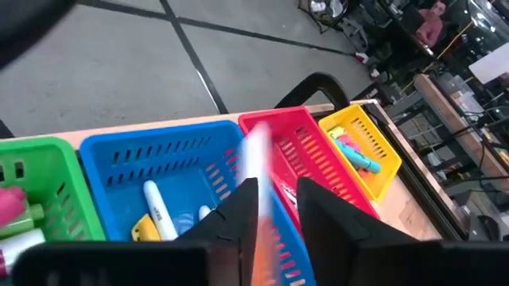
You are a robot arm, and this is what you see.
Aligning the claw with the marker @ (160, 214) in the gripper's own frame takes 7.8 cm to the left and 5.3 cm down.
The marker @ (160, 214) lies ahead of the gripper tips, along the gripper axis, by 5.7 cm.
